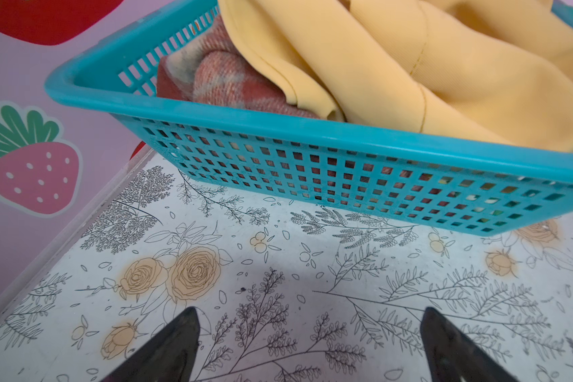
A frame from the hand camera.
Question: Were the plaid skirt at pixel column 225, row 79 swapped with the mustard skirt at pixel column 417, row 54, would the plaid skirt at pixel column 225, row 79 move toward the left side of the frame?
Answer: no

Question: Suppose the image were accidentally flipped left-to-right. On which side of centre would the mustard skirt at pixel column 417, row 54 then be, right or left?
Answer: left

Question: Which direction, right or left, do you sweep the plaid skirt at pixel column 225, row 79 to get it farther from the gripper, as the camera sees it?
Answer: left

